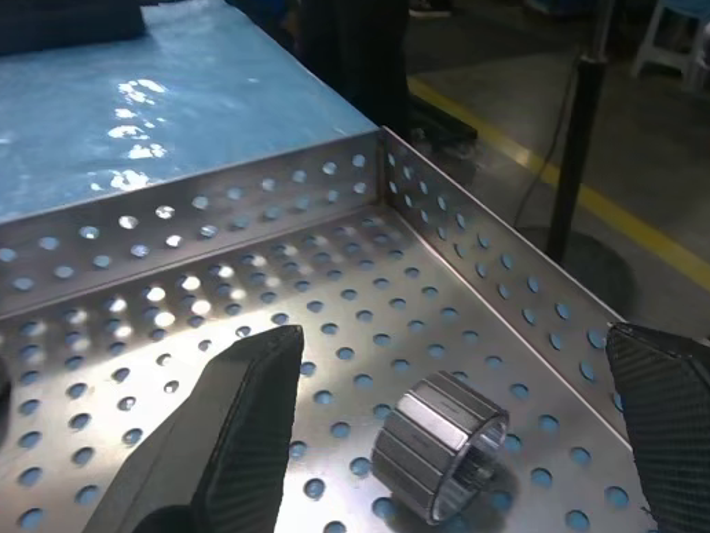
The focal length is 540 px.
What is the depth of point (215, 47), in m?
0.466
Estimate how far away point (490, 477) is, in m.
0.157
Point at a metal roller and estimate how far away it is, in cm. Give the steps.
Position in the image: (436, 445)
Endpoints: (400, 499), (479, 394)
Size in the image = √((479 − 400)² + (499 − 394)²) = 131 px
Actual size ≈ 3.6 cm
Depth = focal length × actual size / size in the image = 540 × 3.6 / 131 = 14.8 cm
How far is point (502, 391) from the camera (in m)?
0.181
